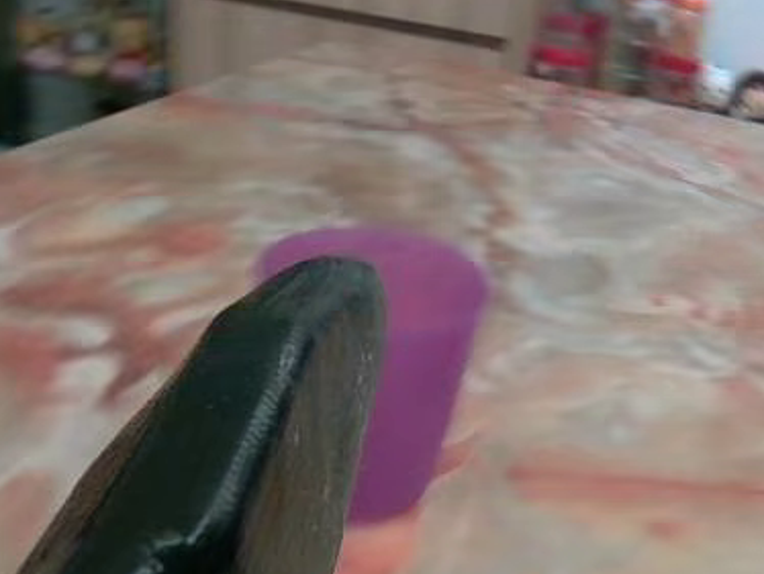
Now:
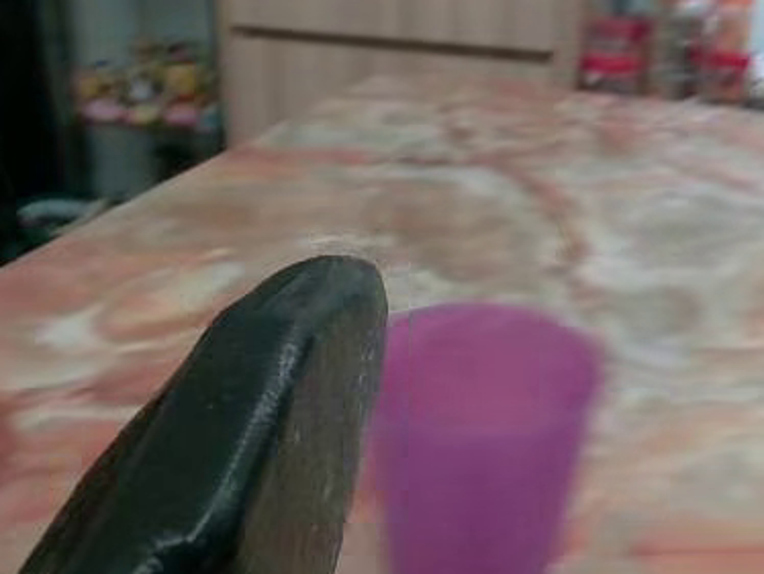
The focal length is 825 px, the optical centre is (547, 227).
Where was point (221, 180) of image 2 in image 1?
[157, 123]
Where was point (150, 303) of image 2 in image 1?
[70, 226]
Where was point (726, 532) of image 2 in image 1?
[602, 464]
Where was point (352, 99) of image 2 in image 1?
[298, 61]
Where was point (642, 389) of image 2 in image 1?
[541, 339]
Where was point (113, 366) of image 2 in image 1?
[28, 278]
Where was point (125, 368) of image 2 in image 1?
[41, 280]
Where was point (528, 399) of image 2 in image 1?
[419, 315]
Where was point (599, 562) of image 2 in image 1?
[479, 481]
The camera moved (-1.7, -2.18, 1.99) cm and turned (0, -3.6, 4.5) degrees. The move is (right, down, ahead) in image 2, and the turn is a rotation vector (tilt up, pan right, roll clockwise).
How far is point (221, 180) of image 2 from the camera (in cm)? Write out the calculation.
Same point in image 1: (157, 123)
Lens distortion: small
With the camera's turn undone = (157, 123) rotated by (0, 3.6, -4.5) degrees = (212, 154)
Disparity in y = 154 - 180 = -26 px
Pixels from centre = 154 - 227 = -73 px
Depth = (focal length * move down - pixels from centre * move ahead) / disparity = (825 * (-2.18) - (-73) * 1.99) / (-26) = (-1798.5 - (-145.27)) / (-26) = -1653.23 / (-26) = 63.6 cm
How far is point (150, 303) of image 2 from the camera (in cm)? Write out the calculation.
Same point in image 1: (70, 226)
Lens distortion: small
With the camera's turn undone = (70, 226) rotated by (0, 3.6, -4.5) degrees = (138, 260)
Disparity in y = 260 - 303 = -43 px
Pixels from centre = 260 - 227 = 33 px
Depth = (focal length * move down - pixels from centre * move ahead) / disparity = (825 * (-2.18) - 33 * 1.99) / (-43) = (-1798.5 - 65.67) / (-43) = -1864.17 / (-43) = 43.4 cm
